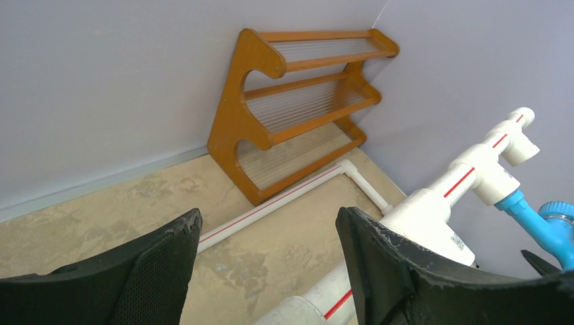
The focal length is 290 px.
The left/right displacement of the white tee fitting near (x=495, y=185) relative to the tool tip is 8 inches right.
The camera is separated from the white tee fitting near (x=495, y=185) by 11 inches.
